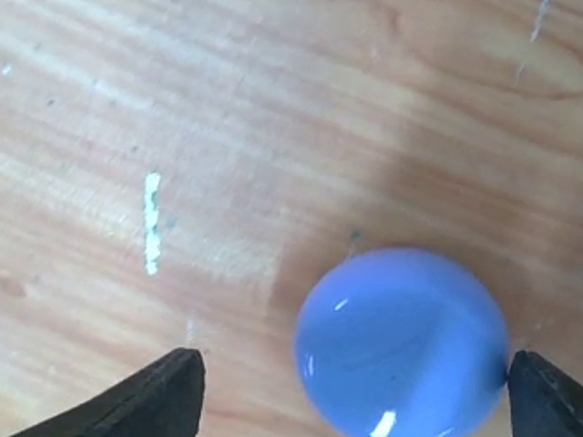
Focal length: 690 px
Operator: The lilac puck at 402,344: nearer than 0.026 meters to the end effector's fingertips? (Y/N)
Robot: Y
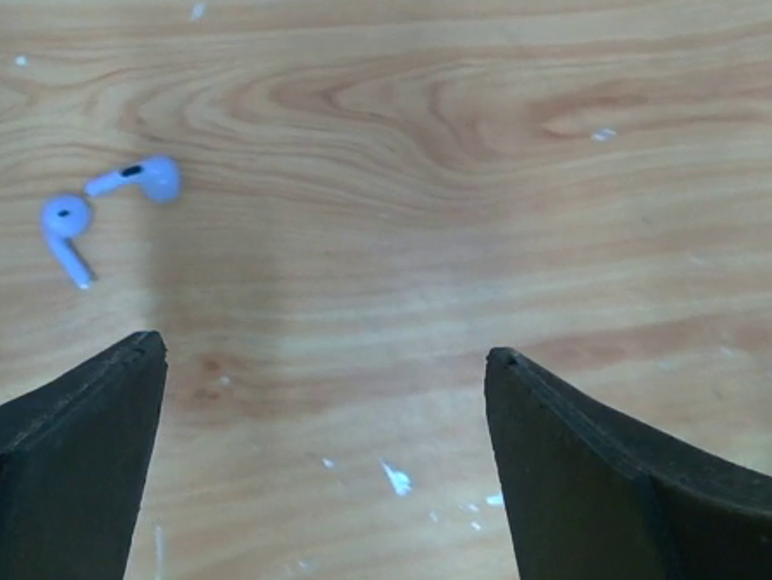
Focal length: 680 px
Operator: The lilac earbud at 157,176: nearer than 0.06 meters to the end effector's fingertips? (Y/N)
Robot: N
